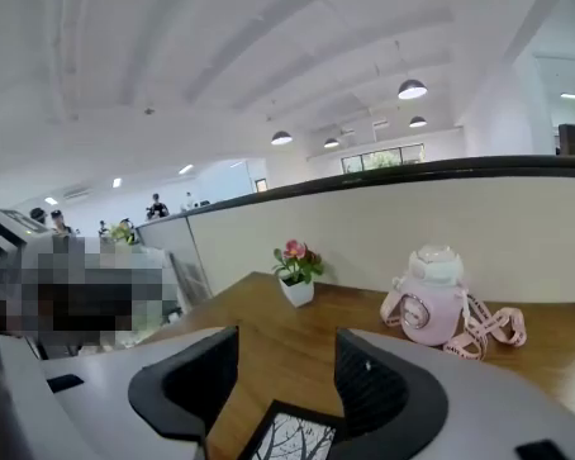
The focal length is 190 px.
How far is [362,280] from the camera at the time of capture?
453 mm

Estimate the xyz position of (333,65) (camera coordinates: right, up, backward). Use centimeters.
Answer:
(91.3, 326.2, -305.2)

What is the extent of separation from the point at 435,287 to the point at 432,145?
5363mm

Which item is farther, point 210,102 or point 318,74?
point 210,102

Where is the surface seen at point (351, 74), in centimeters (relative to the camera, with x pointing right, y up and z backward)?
(134.2, 328.3, -327.0)

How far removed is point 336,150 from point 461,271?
19.674ft

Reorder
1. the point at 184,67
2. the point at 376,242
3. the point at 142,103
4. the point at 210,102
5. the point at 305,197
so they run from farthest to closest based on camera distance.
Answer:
the point at 210,102
the point at 142,103
the point at 184,67
the point at 305,197
the point at 376,242

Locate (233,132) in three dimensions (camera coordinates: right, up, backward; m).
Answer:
(-1.339, 2.442, -4.388)

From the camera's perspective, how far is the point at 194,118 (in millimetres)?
3758

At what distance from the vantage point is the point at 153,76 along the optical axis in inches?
93.97

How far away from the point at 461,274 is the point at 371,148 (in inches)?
221.43

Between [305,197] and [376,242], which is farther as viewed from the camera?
[305,197]

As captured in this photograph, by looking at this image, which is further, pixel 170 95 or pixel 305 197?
pixel 170 95

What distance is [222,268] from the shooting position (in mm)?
892

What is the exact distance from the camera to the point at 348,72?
3.240 meters

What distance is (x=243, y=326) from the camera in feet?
1.369

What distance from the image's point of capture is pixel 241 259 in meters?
0.757

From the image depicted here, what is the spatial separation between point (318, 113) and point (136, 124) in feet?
14.611

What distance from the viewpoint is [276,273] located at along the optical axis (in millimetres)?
473

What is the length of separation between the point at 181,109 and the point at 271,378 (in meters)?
4.969

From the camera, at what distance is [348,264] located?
466 mm

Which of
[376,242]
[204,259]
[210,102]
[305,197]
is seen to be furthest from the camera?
[210,102]

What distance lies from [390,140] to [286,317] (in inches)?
217.84
